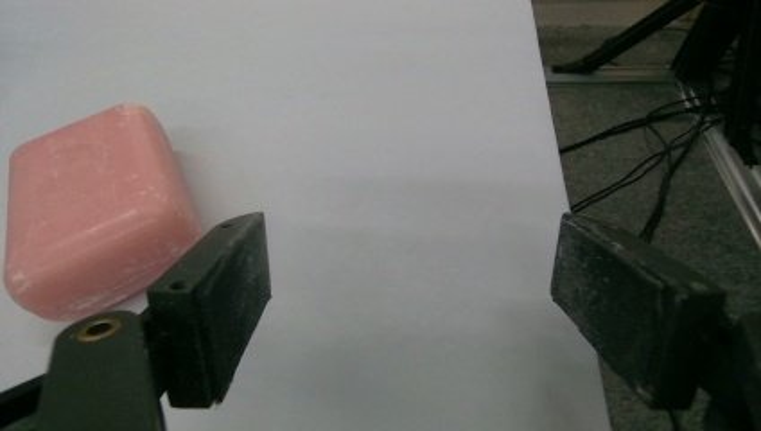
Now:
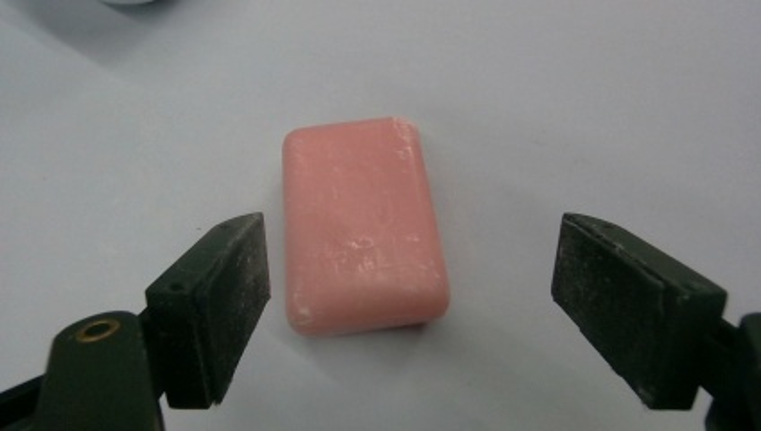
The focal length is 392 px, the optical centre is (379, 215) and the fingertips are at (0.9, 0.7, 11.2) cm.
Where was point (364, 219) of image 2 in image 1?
[83, 180]
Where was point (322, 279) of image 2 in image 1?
[39, 241]
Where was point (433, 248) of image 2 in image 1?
[152, 177]
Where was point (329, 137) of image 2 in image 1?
[51, 138]
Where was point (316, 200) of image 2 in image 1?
[36, 184]
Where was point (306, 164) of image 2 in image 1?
[27, 163]
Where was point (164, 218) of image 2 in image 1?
out of view
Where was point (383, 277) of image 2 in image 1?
[102, 215]
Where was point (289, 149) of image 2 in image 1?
[13, 160]
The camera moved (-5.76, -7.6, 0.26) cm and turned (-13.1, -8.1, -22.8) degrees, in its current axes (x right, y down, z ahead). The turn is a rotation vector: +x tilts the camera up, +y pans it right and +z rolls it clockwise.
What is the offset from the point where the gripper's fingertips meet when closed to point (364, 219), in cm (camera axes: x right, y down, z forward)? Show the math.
Match in image 1: (83, 180)
Lens distortion: small
Without the rotation = (83, 180) rotated by (13.1, 8.1, 22.8) degrees = (195, -7)
Parallax in y = -7 - 219 = -226 px
Pixels from centre = -7 - 215 = -222 px
Depth = (focal length × move down - pixels from centre × move ahead) / parallax = (392 × (-7.6) - (-222) × 0.26) / (-226) = (-2979.2 - (-57.72)) / (-226) = -2921.48 / (-226) = 12.9 cm
Right of the camera = (x - centre x) × depth / focal length = (364 - 379) × 12.9 / 392 = -0.5 cm
Down from the camera = (y - centre y) × depth / focal length = (219 - 215) × 12.9 / 392 = 0.1 cm
Offset = (right, down, depth) - fingertips = (-0.5, 0.1, 12.9) - (0.9, 0.7, 11.2) = (-1.4, -0.6, 1.7) cm
Would closing now pinch that exact spot? no
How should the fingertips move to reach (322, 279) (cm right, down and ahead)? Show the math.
Match in image 1: (39, 241)
Lens distortion: small
Without the rotation = (39, 241) rotated by (13.1, 8.1, 22.8) degrees = (144, 38)
Parallax in y = 38 - 279 = -241 px
Pixels from centre = 38 - 215 = -177 px
Depth = (focal length × move down - pixels from centre × move ahead) / parallax = (392 × (-7.6) - (-177) × 0.26) / (-241) = (-2979.2 - (-46.02)) / (-241) = -2933.18 / (-241) = 12.2 cm
Right of the camera = (x - centre x) × depth / focal length = (322 - 379) × 12.2 / 392 = -1.8 cm
Down from the camera = (y - centre y) × depth / focal length = (279 - 215) × 12.2 / 392 = 2.0 cm
Offset = (right, down, depth) - fingertips = (-1.8, 2.0, 12.2) - (0.9, 0.7, 11.2) = (-2.7, 1.3, 1.0) cm
Would closing now pinch that exact spot? maybe
